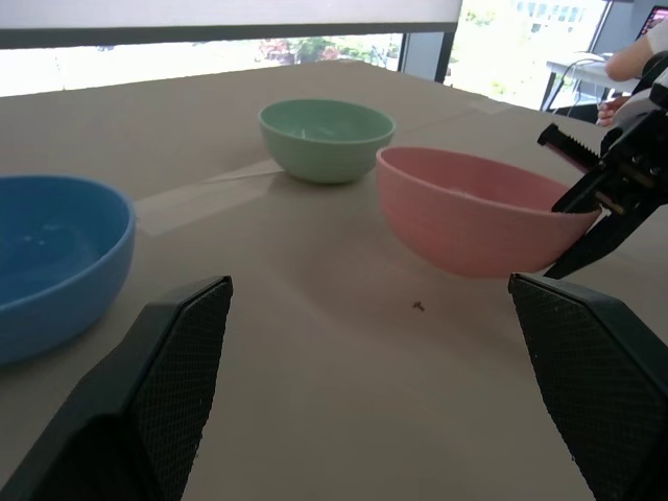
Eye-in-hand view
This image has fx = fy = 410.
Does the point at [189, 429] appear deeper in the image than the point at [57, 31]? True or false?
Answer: False
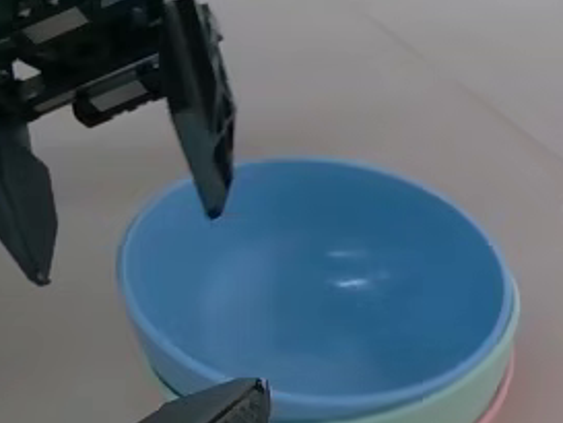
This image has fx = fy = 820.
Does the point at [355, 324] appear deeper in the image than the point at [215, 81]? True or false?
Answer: True
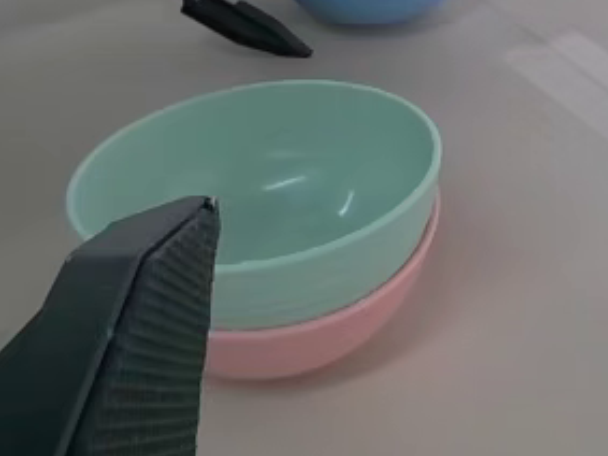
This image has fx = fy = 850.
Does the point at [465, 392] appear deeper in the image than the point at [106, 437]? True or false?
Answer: True
